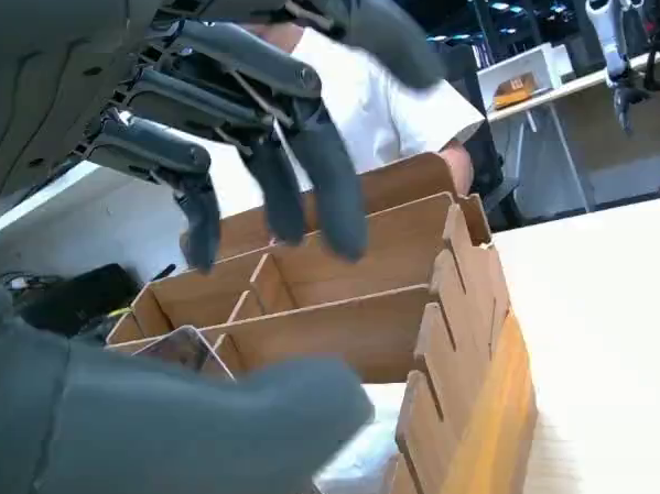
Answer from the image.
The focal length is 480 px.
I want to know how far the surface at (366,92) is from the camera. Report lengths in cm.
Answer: Close to 79 cm.
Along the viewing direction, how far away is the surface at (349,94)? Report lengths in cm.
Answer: Its depth is about 79 cm.
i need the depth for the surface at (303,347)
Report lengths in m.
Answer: Approximately 0.20 m.
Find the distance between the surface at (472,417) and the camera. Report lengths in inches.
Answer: The surface at (472,417) sits about 7 in away.
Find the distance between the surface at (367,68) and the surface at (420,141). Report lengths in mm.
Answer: Close to 145 mm.
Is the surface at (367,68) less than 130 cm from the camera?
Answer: Yes.
